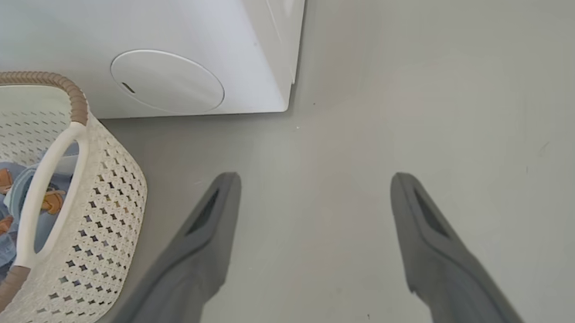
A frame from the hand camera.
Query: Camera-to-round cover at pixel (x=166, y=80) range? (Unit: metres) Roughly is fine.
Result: 0.36 m
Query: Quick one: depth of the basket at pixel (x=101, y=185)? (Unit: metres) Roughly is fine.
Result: 0.32 m
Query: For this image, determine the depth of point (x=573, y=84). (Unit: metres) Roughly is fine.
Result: 0.35 m
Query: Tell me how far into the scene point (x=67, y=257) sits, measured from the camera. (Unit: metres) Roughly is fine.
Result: 0.29 m
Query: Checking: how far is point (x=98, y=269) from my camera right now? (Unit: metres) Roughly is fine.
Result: 0.33 m
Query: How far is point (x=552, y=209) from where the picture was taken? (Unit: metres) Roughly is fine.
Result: 0.31 m
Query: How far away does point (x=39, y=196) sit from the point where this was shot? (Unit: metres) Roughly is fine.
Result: 0.25 m
